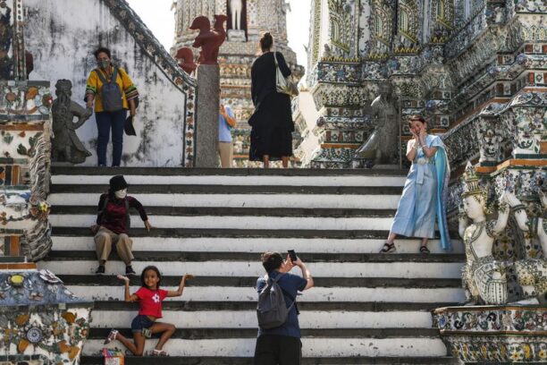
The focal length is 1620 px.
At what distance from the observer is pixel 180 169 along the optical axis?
1641cm

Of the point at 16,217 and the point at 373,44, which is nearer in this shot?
the point at 16,217

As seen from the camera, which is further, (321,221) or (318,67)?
(318,67)

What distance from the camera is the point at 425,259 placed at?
14.8 metres

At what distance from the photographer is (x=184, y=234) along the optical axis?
14.9 m

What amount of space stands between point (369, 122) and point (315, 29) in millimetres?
2409

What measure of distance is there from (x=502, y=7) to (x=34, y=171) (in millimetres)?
6258

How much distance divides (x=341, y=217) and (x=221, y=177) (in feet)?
4.78

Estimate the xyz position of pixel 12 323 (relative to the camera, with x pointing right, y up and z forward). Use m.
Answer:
(-1.80, -0.97, 11.18)

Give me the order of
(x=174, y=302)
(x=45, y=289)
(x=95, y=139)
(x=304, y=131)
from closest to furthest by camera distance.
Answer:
(x=45, y=289) < (x=174, y=302) < (x=95, y=139) < (x=304, y=131)

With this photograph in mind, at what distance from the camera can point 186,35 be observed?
119ft

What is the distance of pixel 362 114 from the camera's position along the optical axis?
2078cm

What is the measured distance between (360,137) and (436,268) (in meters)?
6.21

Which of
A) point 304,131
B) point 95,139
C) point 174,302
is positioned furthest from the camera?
point 304,131

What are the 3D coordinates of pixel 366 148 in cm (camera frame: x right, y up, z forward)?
(110, 41, 1923)

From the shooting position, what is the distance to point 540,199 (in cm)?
1433

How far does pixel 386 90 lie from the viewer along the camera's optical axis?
19.1 m

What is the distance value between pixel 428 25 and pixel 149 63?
3682mm

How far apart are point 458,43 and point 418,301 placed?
17.8 feet

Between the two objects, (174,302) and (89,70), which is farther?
(89,70)

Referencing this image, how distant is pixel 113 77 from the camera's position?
57.4 ft

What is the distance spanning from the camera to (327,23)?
21359 millimetres

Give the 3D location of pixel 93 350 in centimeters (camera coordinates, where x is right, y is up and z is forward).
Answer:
(-148, -138, 1330)
